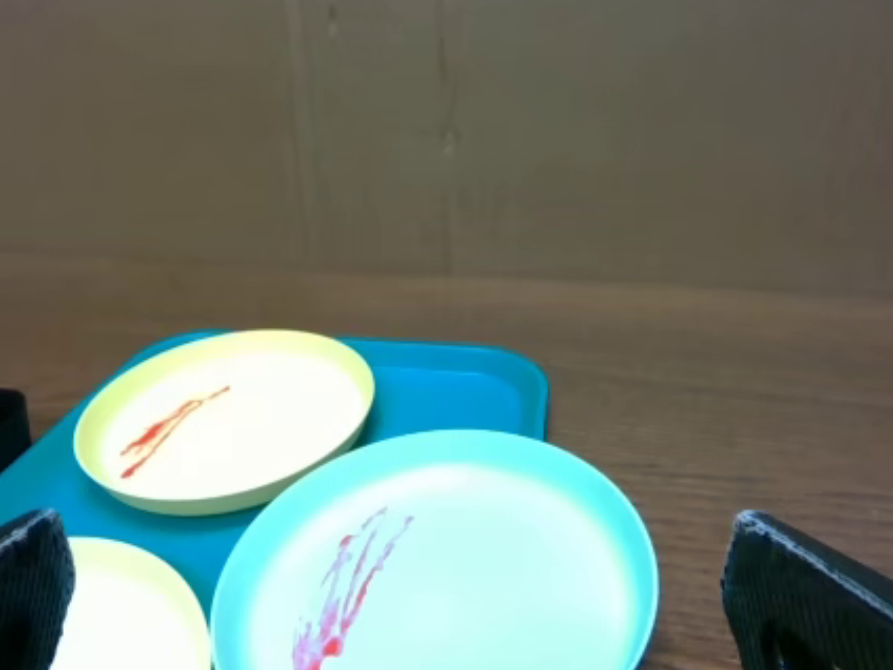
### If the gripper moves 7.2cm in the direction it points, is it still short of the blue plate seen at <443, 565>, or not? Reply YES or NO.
YES

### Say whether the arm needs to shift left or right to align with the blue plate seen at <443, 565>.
right

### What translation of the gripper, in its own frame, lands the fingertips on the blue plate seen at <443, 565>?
right 2.2cm, down 17.9cm, forward 17.0cm

